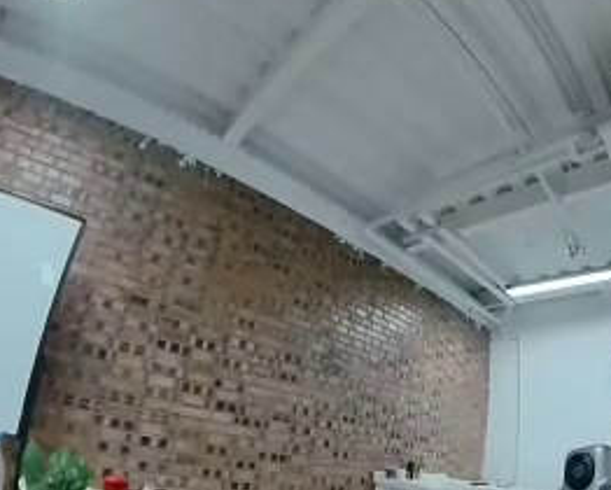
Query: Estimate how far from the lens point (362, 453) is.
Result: Estimated at 215 centimeters.
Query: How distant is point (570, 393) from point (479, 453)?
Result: 112 centimeters or so.
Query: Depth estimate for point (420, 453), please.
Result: It's about 250 centimeters away.
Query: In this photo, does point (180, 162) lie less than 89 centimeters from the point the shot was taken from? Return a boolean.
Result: false
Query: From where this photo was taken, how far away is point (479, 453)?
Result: About 301 centimeters.
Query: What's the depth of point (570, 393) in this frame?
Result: Looks like 281 centimeters.
